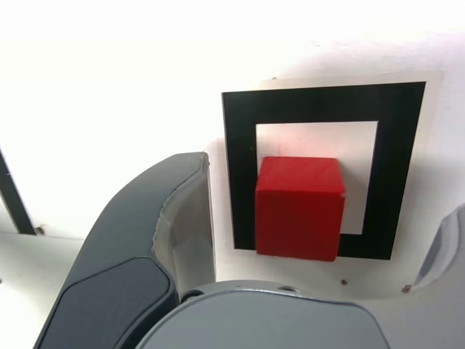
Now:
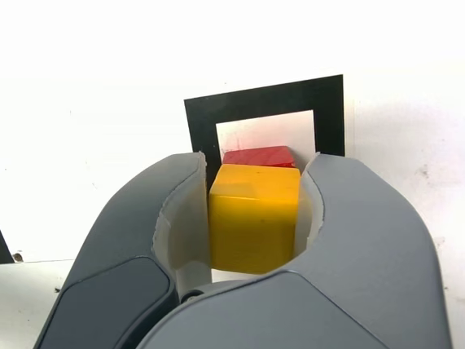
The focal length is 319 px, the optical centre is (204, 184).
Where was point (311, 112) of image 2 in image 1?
[375, 123]
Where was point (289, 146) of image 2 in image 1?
[339, 159]
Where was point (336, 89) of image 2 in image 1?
[414, 99]
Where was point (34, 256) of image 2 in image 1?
[55, 232]
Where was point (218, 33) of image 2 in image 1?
[273, 16]
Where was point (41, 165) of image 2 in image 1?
[62, 146]
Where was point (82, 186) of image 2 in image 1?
[104, 172]
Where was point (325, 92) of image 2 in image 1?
[398, 102]
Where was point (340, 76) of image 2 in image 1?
[422, 83]
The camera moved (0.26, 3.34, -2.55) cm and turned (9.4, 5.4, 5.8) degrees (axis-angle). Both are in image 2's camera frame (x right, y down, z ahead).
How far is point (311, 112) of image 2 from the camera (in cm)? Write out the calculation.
Match in image 1: (375, 123)
Lens distortion: small
With the camera's turn undone = (375, 123) rotated by (-9.4, -5.4, -5.8) degrees = (331, 163)
Disparity in y = 163 − 112 = 51 px
Pixels from centre = 163 − 184 = -21 px
Depth = (focal length × move down − pixels from centre × move ahead) / disparity = (319 × 3.34 − (-21) × (-2.55)) / 51 = (1065.46 − 53.55) / 51 = 1011.91 / 51 = 19.8 cm
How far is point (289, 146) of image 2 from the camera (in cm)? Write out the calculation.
Match in image 1: (339, 159)
Lens distortion: small
With the camera's turn undone = (339, 159) rotated by (-9.4, -5.4, -5.8) degrees = (304, 200)
Disparity in y = 200 − 146 = 54 px
Pixels from centre = 200 − 184 = 16 px
Depth = (focal length × move down − pixels from centre × move ahead) / disparity = (319 × 3.34 − 16 × (-2.55)) / 54 = (1065.46 − (-40.8)) / 54 = 1106.26 / 54 = 20.5 cm
